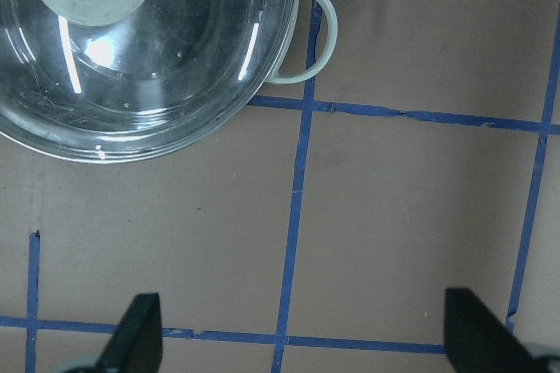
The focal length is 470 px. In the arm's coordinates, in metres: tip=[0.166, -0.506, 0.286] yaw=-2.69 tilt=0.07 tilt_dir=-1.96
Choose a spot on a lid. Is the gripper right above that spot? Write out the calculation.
Lid: pixel (89, 64)
Spot straight below the gripper: (262, 174)
Gap right in the picture ≈ -0.131 m
Gap up in the picture ≈ 0.100 m
Picture right, in the arm's axes = (cos(yaw), sin(yaw)) = (cos(-2.69), sin(-2.69)) = (-0.900, -0.436)
Picture up, in the arm's axes = (-sin(yaw), cos(yaw)) = (0.436, -0.900)
Move = gap right · picture right + gap up · picture up = -0.131 · (-0.900, -0.436) + 0.100 · (0.436, -0.900) = (0.162, -0.033) m
Goal = tip + move = (0.166, -0.506) + (0.162, -0.033) = (0.328, -0.539) m
Distance to move = √(0.162² + (-0.033)²) = 0.165 m
Lined up (within 0.02 m)? 0.165 ≥ 0.02, so no
